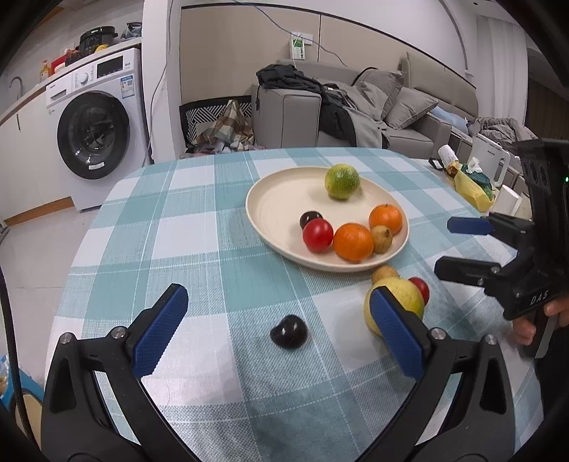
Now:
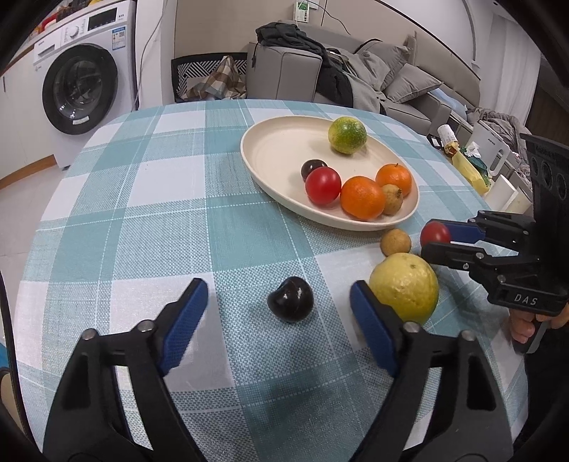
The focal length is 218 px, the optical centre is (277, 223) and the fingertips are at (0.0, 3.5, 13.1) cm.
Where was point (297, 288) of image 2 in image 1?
[293, 323]
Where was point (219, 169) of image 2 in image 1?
[229, 225]
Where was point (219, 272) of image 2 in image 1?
[232, 312]
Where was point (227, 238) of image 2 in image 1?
[237, 286]
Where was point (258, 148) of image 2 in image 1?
[261, 203]
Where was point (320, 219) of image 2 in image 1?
[316, 265]
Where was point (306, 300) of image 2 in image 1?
[300, 333]
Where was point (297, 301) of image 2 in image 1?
[292, 333]
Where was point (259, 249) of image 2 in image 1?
[264, 293]
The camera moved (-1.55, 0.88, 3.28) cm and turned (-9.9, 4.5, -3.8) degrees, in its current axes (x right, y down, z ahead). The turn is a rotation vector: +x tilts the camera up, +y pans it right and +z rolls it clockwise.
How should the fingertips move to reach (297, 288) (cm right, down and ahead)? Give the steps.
Match in image 1: (293, 323)
Lens distortion: small
Corrected for the turn = (293, 323) rotated by (9.9, -4.5, 3.8) degrees = (270, 280)
Disparity in x = 270 - 297 = -27 px
Pixels from centre = 270 - 277 = -7 px
Depth = (focal length * move right - pixels from centre * move ahead) / disparity = (218 * (-1.55) - (-7) * 3.28) / (-27) = (-337.9 - (-22.96)) / (-27) = -314.94 / (-27) = 11.7 cm
Right of the camera = (x - centre x) * depth / focal length = (297 - 277) * 11.7 / 218 = 1.1 cm
Down from the camera = (y - centre y) * depth / focal length = (288 - 223) * 11.7 / 218 = 3.5 cm
From the fingertips = (right, down, depth) - fingertips = (1.1, 3.5, 11.7) - (0.0, 3.5, 13.1) = (1.1, 0.0, -1.4) cm
Would the fingertips close on that exact spot? yes
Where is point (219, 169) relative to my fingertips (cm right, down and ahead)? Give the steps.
Match in image 1: (229, 225)
Lens distortion: too large to triangulate
Depth by eye ≈ 20.9 cm
Right of the camera ≈ -5.8 cm
Down from the camera ≈ -5.3 cm
From the fingertips = (right, down, depth) - fingertips = (-5.8, -5.3, 20.9) - (0.0, 3.5, 13.1) = (-5.8, -8.8, 7.8) cm
Would the fingertips close on that exact spot? no
